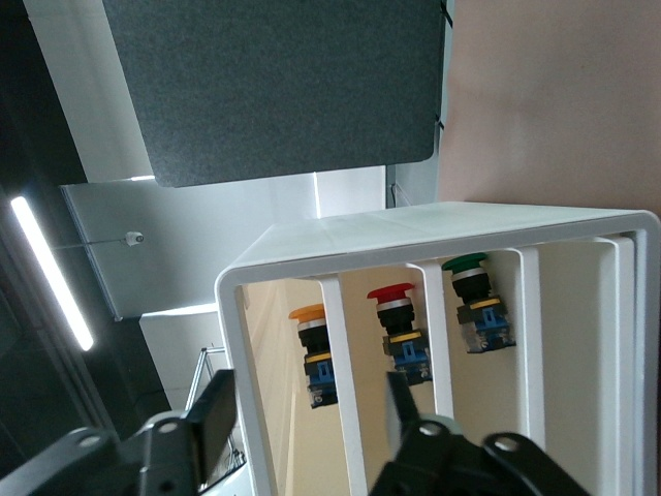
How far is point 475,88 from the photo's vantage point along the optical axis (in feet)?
1.714

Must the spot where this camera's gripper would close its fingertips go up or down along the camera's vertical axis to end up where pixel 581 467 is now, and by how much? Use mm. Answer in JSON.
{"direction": "down", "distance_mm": 125}

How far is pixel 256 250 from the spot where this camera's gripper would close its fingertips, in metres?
0.160

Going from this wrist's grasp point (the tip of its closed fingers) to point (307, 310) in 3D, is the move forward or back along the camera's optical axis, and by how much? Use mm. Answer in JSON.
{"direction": "forward", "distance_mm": 155}

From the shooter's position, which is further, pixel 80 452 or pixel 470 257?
pixel 470 257

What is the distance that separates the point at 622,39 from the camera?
28.2 cm

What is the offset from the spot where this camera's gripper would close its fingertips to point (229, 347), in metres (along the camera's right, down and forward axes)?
(-0.054, -0.003, 0.085)

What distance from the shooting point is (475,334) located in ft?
1.016

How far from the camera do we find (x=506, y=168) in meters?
0.464

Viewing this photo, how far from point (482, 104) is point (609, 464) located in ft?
1.330

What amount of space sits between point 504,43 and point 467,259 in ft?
0.903

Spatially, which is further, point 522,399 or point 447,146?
point 447,146

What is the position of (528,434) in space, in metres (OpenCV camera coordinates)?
(0.142, 0.133, 0.291)

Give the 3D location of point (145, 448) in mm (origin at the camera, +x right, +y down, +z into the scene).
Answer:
(-50, 52, 106)

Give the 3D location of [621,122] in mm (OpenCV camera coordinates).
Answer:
(211, -95, 291)

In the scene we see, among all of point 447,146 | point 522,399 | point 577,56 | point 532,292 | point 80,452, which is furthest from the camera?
point 447,146

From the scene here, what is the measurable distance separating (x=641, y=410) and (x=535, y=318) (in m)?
0.109

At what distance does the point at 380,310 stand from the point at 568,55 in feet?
0.887

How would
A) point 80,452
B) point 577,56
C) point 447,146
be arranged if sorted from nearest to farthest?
point 80,452
point 577,56
point 447,146

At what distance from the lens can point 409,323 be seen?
31.3 centimetres

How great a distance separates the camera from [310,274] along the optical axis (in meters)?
0.245

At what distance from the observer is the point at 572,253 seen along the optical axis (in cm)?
30.8

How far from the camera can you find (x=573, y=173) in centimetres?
34.8

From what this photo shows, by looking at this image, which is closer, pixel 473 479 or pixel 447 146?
pixel 473 479

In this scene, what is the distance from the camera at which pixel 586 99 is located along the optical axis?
323mm

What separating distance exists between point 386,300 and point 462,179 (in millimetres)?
349

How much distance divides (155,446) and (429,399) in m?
0.257
